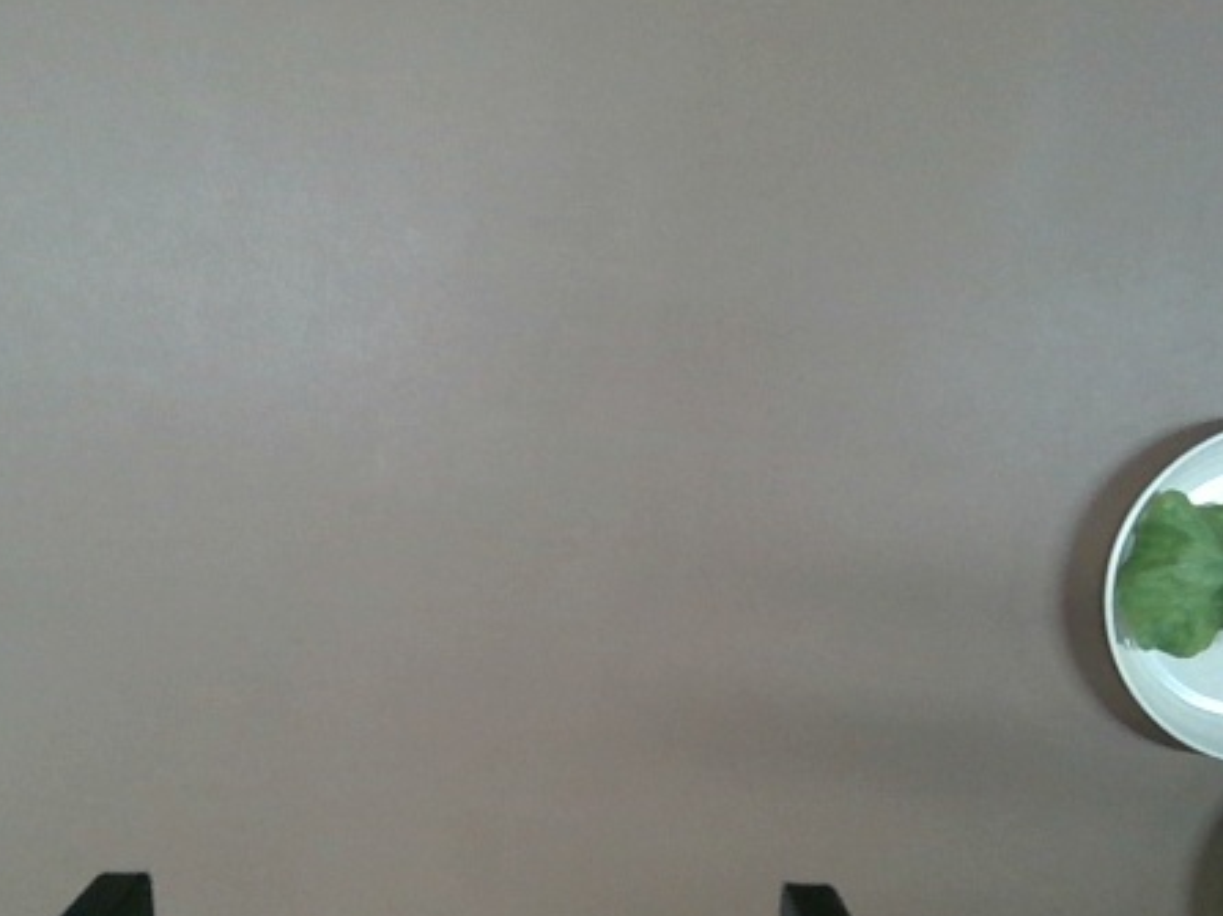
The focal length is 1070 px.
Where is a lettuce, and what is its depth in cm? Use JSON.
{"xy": [1210, 577], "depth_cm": 58.5}
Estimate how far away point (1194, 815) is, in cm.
62.8
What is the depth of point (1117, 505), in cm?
61.1
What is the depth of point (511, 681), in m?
0.637
